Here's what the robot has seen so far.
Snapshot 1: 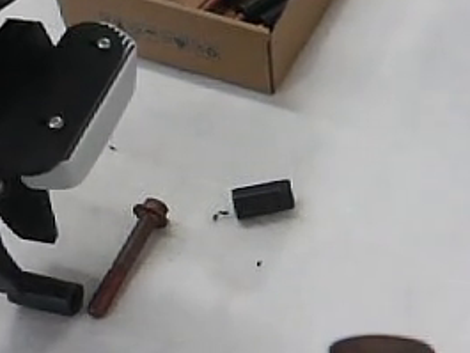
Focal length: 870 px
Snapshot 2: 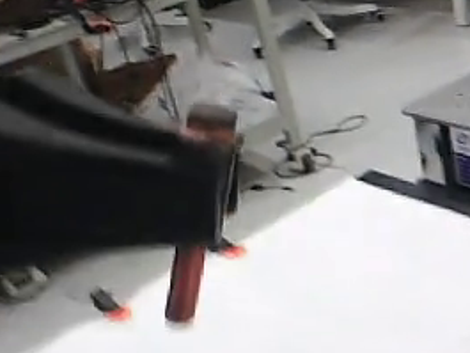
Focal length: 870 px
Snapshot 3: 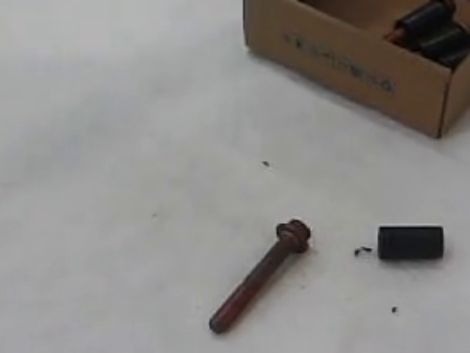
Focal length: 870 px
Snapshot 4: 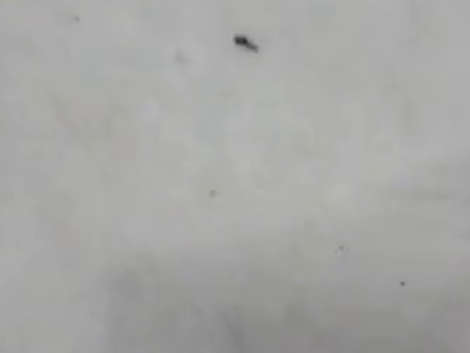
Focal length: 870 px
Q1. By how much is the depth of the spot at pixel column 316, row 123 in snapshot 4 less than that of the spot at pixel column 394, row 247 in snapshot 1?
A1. 33.4 cm

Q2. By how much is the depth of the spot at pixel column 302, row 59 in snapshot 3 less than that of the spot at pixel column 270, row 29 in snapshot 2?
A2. 247.7 cm

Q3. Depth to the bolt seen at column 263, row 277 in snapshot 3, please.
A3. About 45.1 cm

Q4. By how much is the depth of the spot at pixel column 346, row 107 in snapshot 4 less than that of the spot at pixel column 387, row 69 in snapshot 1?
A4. 42.7 cm

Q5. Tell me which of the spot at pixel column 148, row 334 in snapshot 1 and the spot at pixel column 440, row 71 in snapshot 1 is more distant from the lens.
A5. The spot at pixel column 440, row 71 in snapshot 1

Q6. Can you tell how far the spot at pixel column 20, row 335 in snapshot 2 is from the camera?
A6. About 259.2 cm

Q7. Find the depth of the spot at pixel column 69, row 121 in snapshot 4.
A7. About 16.0 cm

